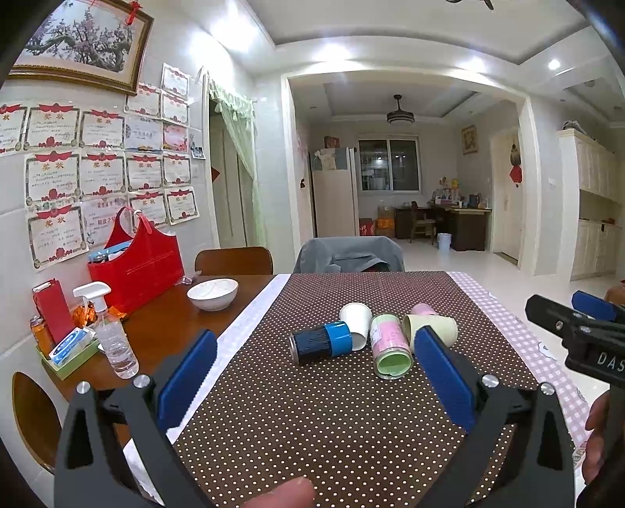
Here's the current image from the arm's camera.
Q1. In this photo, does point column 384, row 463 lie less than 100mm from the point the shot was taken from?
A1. No

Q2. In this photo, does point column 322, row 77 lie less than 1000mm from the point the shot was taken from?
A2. No

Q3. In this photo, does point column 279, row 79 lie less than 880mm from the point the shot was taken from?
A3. No

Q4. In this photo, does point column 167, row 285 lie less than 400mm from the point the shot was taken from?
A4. No

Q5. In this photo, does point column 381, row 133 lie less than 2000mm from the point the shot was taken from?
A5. No

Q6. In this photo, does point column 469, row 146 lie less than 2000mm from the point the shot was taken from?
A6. No

